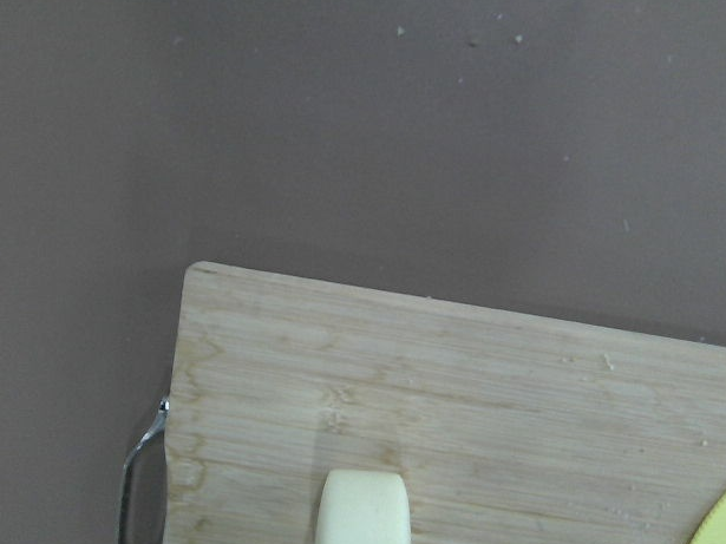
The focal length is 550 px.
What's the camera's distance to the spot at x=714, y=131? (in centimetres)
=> Its depth is about 24.1 cm.
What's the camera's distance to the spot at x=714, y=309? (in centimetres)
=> Its depth is about 25.1 cm.
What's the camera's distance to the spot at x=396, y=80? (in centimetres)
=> Its depth is about 23.8 cm.
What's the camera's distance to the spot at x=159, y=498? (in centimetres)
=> Its depth is about 26.4 cm.
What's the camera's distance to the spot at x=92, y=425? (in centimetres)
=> Its depth is about 25.8 cm.
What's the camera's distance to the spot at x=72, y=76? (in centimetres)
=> Its depth is about 23.6 cm.
